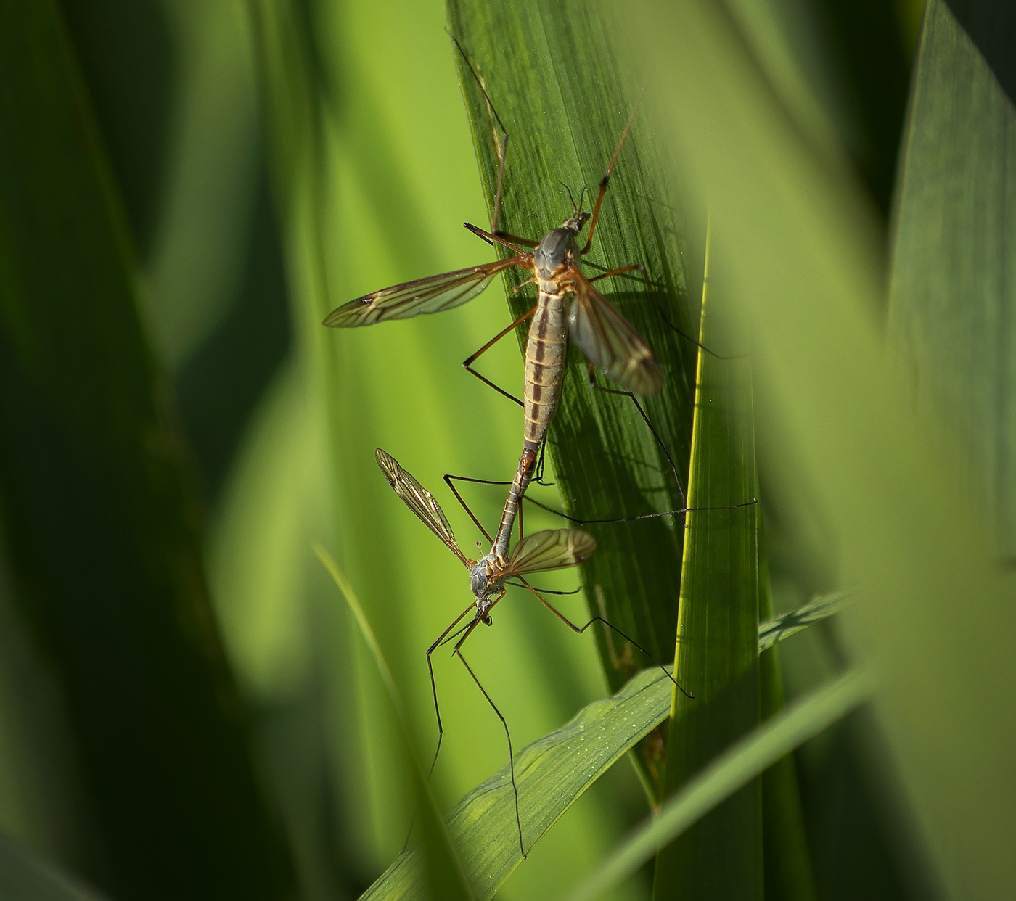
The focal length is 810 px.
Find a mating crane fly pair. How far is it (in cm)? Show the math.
Location: (543, 392)
Edges: (464, 57), (519, 843)
Size in the image = sqrt((519 - 464)^2 + (843 - 57)^2) = 788 px
Actual size: about 6.7 cm
Depth = focal length * actual size / size in the image = 810 * 6.7 / 788 = 6.9 cm
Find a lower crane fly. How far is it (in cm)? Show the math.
Location: (493, 582)
Edges: (380, 448), (523, 857)
Size in the image = sqrt((523 - 380)^2 + (857 - 448)^2) = 433 px
Actual size: about 3.8 cm
Depth = focal length * actual size / size in the image = 810 * 3.8 / 433 = 7.1 cm
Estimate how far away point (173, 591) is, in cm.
6.8
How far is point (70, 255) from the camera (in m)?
0.06
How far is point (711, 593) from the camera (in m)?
0.05
